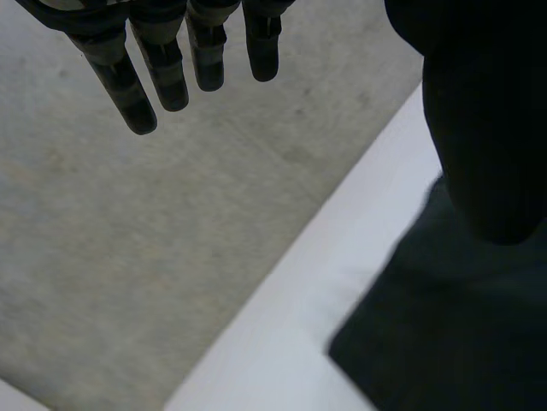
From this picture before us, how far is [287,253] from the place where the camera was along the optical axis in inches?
24.77

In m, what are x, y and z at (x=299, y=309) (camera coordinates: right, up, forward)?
(0.032, -0.129, 0.429)

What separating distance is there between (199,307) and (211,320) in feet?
0.11

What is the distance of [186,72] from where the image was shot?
593 mm

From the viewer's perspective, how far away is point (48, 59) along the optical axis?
543 mm

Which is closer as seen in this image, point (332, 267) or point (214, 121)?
point (332, 267)

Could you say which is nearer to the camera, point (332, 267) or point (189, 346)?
point (332, 267)

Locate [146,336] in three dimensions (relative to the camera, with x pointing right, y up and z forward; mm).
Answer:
(-225, -224, 587)

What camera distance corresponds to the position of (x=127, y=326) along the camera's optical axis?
0.58 meters

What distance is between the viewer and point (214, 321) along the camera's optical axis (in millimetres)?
613

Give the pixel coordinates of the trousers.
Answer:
(453, 324)

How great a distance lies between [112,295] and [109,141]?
0.864 feet

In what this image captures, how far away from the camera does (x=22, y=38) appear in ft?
1.75

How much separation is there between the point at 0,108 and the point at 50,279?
285mm

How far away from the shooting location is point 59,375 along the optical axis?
55.6cm

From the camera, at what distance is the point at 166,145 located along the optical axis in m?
0.59

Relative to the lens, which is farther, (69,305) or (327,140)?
(327,140)

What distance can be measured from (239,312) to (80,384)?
0.29m
